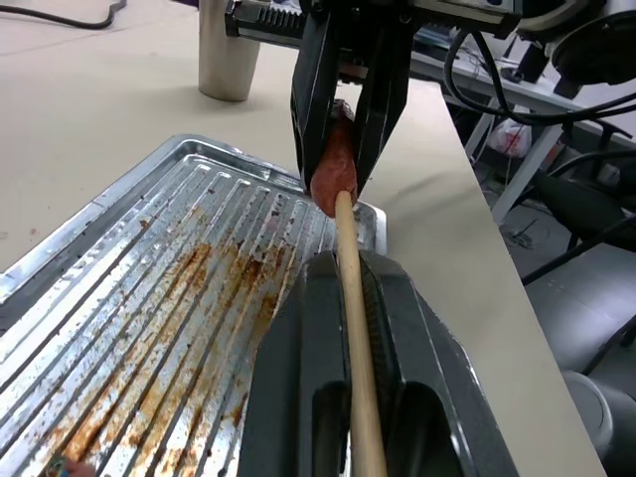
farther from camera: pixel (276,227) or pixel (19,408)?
pixel (276,227)

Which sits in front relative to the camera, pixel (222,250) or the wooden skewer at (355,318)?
the wooden skewer at (355,318)

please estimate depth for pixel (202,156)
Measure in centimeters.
25.3 centimeters

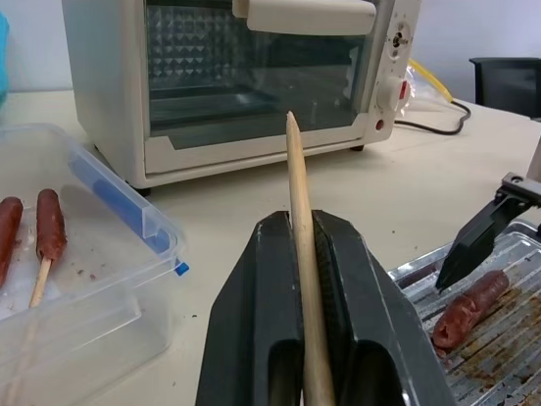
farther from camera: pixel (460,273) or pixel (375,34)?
pixel (375,34)

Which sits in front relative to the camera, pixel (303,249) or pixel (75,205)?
pixel (303,249)

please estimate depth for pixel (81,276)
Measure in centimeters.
24.4 centimeters

